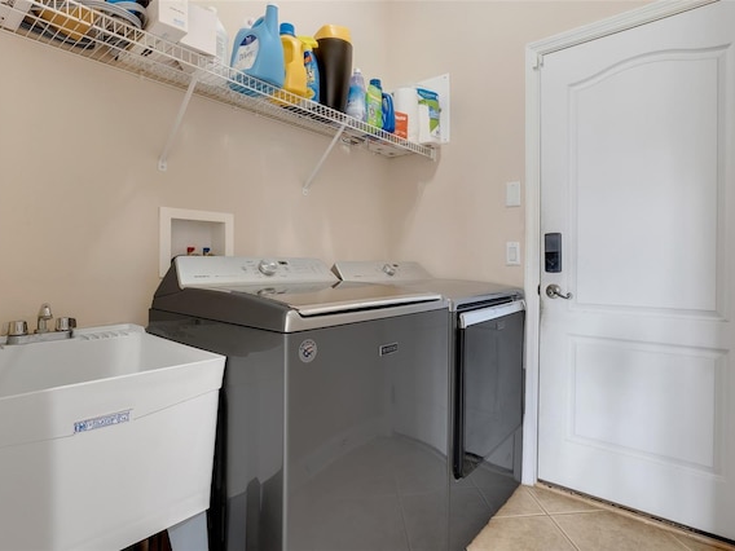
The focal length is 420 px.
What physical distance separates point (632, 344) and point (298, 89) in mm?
1721

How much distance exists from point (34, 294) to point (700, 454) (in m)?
2.43

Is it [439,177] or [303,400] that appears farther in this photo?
[439,177]

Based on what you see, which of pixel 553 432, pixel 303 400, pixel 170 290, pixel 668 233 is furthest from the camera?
pixel 553 432

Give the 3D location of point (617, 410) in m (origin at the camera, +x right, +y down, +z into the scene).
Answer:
(1.11, 0.60, 1.83)

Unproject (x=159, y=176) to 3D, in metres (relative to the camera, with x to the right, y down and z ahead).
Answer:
(-0.74, -0.35, 1.50)

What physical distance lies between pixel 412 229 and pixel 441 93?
771 mm

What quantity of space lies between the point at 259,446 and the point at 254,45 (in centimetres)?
124

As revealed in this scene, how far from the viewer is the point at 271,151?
6.16 feet

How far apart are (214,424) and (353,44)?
212 centimetres

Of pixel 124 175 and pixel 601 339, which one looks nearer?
pixel 124 175

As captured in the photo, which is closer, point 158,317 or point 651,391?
point 158,317

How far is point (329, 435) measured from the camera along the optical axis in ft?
3.48

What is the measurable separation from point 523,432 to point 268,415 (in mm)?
1525

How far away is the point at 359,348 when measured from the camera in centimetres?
113

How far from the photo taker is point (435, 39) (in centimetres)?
238

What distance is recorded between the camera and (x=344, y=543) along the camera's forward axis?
1111mm

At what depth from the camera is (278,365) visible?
974mm

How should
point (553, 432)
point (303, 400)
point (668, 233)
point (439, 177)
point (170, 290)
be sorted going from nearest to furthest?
point (303, 400) → point (170, 290) → point (668, 233) → point (553, 432) → point (439, 177)

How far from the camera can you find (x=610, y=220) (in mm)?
1840

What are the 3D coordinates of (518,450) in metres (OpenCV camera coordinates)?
(0.73, 0.85, 2.01)

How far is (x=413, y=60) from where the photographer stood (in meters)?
2.48

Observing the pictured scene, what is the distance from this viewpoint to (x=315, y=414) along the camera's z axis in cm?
102
